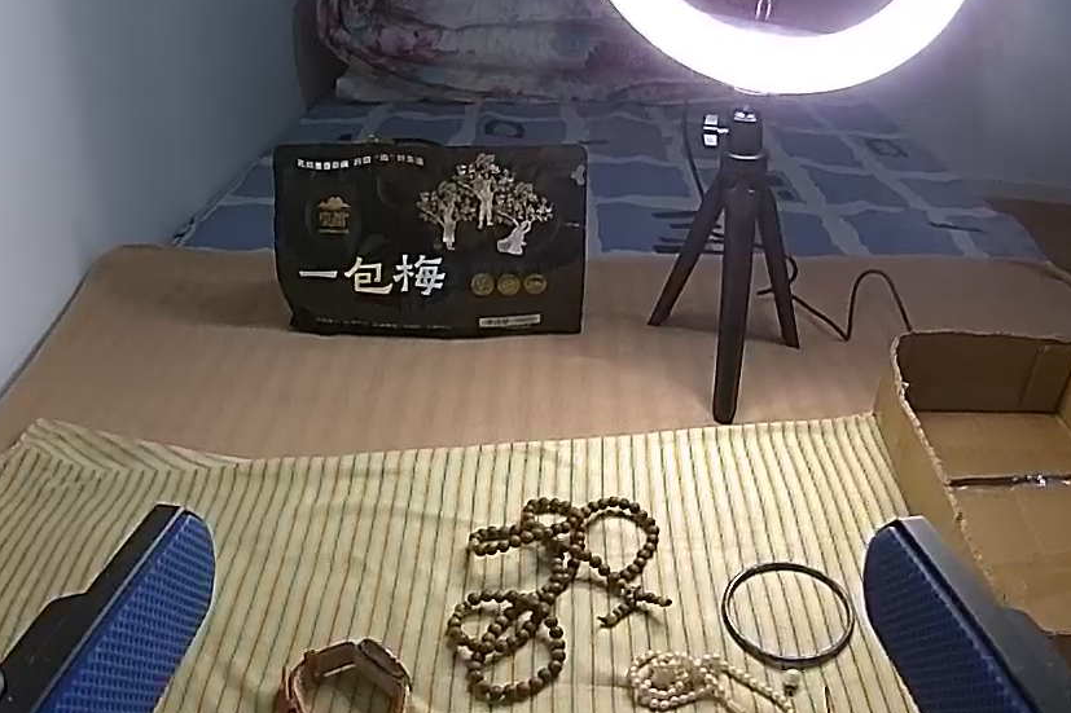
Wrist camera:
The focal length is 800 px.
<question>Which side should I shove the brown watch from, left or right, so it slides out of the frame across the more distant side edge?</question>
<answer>Left.</answer>
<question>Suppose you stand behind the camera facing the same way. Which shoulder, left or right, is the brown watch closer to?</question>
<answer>Left.</answer>
